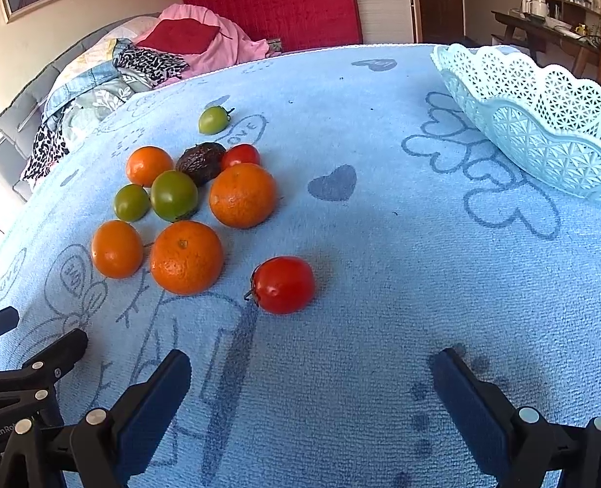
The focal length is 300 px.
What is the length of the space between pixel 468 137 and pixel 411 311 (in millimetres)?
158

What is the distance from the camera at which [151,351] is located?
13.5cm

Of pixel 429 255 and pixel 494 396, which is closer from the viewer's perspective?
pixel 494 396

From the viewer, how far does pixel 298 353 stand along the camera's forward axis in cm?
12.1

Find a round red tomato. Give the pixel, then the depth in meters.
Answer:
(283, 283), 0.124 meters

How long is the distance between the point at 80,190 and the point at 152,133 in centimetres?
11.4

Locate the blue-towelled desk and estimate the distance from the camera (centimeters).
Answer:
[361,252], 14.9 centimeters

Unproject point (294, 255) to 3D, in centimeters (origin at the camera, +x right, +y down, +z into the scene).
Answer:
(-0.3, 0.6, 15.7)

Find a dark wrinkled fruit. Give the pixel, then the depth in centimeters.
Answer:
[200, 163], 19.7 centimeters

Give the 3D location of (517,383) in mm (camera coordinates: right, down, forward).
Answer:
(86, 53, 86)

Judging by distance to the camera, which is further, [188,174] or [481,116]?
[188,174]

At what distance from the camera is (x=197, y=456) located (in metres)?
0.097

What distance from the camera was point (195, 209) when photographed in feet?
0.654

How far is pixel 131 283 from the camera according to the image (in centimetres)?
17.0

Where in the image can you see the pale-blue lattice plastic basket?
(557, 129)

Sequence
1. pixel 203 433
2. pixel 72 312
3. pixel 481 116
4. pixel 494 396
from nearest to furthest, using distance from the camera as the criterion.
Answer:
1. pixel 494 396
2. pixel 203 433
3. pixel 481 116
4. pixel 72 312

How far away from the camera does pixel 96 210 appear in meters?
0.241

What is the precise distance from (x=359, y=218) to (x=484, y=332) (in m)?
0.089

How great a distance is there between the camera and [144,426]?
65 mm

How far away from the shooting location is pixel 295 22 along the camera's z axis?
2351mm

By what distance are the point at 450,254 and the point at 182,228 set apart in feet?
0.434
